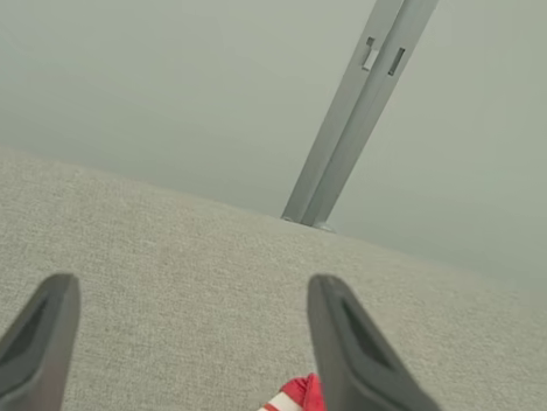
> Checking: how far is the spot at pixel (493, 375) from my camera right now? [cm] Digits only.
38.8
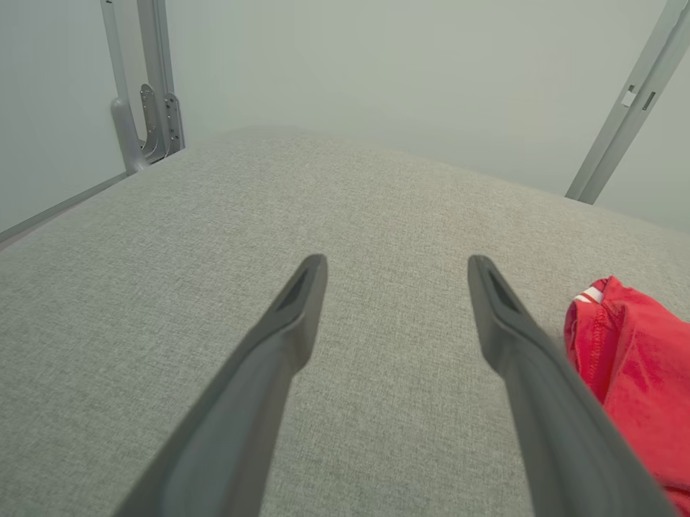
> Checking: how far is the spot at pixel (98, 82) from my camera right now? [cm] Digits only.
66.0
